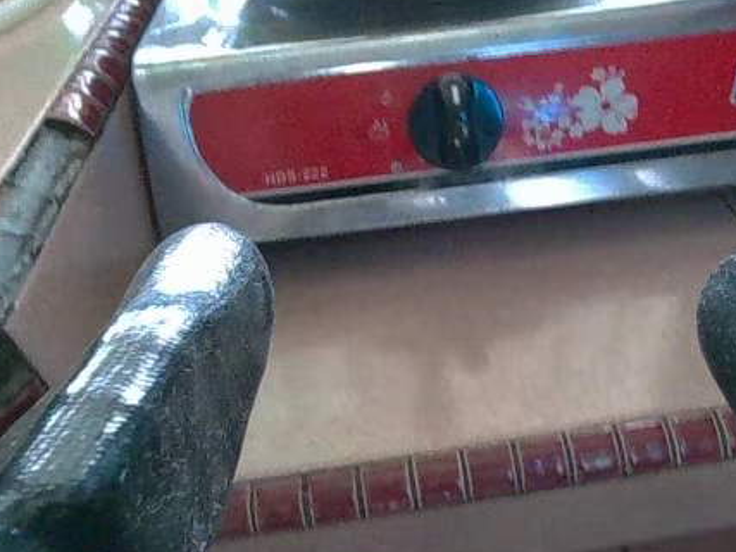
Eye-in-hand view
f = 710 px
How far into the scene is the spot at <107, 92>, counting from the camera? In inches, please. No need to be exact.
12 inches

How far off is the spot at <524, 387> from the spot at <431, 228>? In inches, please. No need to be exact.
4 inches

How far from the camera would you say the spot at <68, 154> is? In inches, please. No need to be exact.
10 inches

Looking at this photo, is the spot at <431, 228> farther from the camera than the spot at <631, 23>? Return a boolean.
True

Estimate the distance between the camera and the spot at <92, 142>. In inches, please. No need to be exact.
11 inches

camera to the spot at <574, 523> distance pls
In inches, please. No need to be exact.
11 inches

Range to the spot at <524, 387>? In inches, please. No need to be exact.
11 inches

